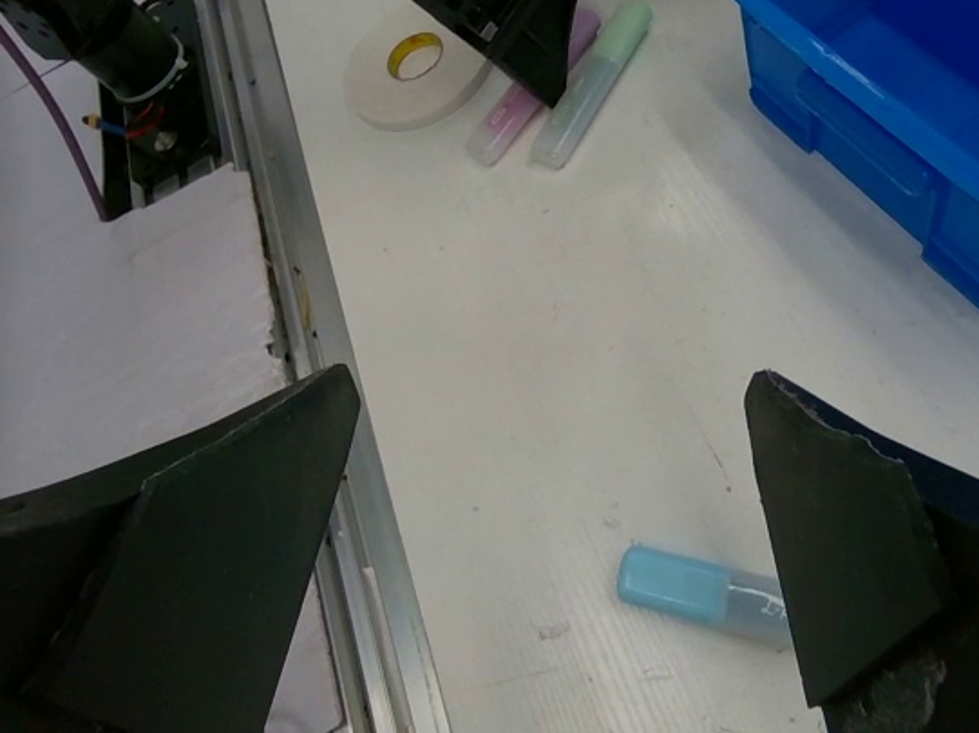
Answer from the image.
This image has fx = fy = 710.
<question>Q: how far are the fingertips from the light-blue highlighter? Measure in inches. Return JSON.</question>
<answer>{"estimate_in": 6.9}</answer>
